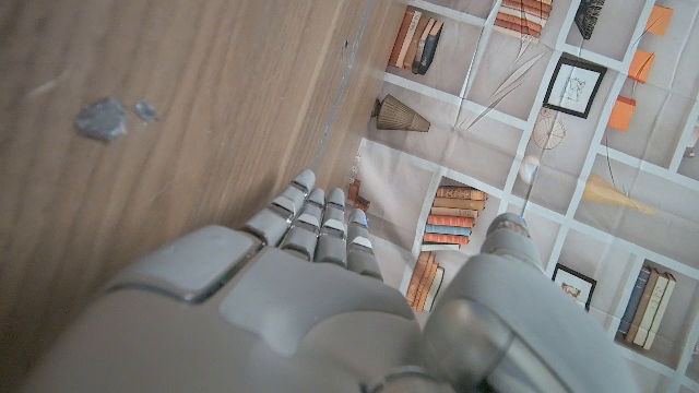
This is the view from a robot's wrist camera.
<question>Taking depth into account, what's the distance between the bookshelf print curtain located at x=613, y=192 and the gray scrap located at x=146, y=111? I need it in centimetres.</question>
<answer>76.4</answer>
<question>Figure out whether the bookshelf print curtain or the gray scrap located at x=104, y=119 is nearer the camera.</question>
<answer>gray scrap</answer>
